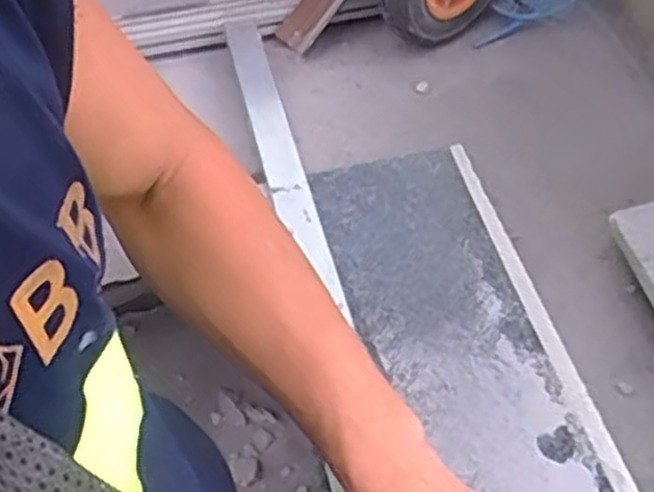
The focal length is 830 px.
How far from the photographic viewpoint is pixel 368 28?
95.8cm

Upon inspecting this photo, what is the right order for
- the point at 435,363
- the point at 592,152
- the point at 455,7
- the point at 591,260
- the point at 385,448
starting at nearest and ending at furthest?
the point at 385,448, the point at 435,363, the point at 591,260, the point at 592,152, the point at 455,7

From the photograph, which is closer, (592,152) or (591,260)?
(591,260)

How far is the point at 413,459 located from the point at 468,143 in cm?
48.1

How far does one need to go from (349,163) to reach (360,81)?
0.14 m

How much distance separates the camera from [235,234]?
1.522 ft

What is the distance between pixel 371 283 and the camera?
74.1 centimetres

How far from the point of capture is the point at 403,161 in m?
0.85

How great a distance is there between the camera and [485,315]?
0.72m

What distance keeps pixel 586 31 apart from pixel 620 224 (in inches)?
13.69

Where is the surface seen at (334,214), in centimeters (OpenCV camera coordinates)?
(0.7, -3.0, 79.6)

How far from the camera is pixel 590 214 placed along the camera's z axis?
2.665ft

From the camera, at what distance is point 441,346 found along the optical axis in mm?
703

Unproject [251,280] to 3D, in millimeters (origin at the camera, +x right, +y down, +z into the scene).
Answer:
(-42, 19, 469)

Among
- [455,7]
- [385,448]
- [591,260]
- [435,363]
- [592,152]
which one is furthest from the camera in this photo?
[455,7]

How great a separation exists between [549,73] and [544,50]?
43 millimetres

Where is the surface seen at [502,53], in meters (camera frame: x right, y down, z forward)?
(0.211, -0.231, 0.976)

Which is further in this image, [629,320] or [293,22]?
[293,22]

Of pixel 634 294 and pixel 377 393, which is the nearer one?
pixel 377 393

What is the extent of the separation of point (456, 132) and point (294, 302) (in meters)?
0.48

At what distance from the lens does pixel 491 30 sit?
98.8cm

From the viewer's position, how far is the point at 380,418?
469 millimetres

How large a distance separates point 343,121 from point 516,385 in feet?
1.21
